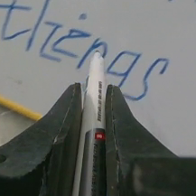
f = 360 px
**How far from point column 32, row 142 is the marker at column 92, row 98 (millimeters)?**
about 61mm

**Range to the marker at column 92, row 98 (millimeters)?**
about 150mm

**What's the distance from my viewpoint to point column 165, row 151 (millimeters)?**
about 85mm

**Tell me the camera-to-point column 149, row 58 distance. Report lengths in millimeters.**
about 285mm

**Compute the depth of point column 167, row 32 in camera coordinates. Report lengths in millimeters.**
about 272mm

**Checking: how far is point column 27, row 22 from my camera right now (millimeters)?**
about 297mm

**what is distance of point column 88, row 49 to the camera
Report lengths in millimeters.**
about 295mm

